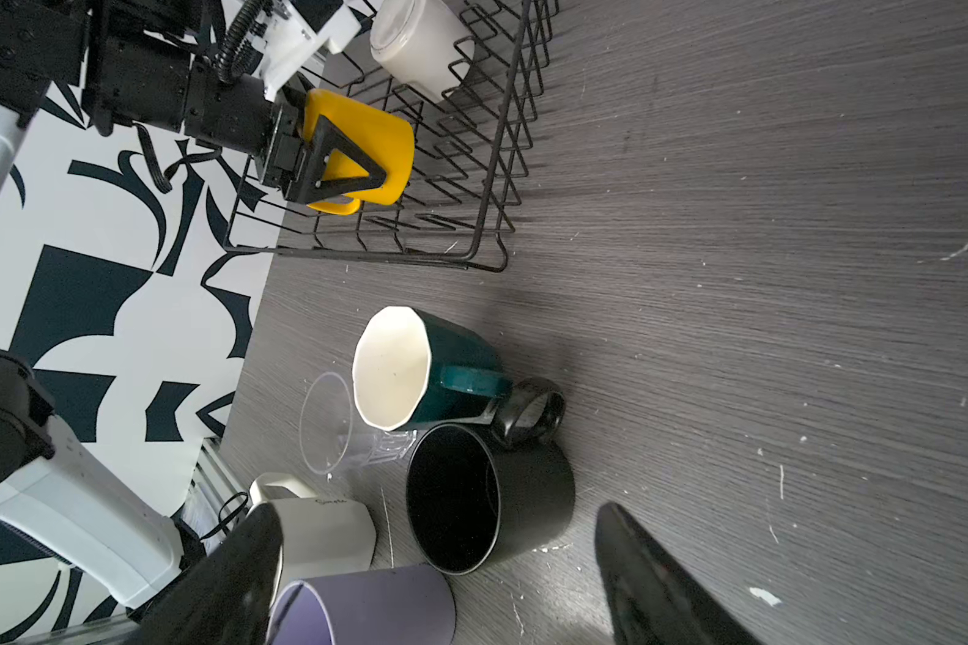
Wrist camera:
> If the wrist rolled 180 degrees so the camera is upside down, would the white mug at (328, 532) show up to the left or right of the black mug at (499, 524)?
Right
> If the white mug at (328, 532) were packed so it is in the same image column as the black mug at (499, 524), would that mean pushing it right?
Yes
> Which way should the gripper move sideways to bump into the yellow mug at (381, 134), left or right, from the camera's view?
Left
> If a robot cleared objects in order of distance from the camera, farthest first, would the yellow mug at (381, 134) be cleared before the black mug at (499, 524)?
Yes
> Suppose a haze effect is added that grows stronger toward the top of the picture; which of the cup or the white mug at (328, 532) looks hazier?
The cup
